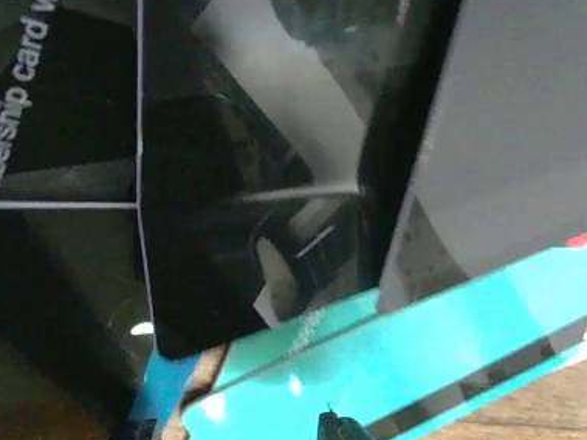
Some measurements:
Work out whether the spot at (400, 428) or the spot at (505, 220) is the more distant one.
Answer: The spot at (400, 428)
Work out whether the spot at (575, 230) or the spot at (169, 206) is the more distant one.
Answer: The spot at (575, 230)
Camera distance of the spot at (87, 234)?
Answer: Roughly 6.5 centimetres
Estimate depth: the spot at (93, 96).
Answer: Roughly 5.5 centimetres
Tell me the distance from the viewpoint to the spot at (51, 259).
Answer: Roughly 6.5 centimetres
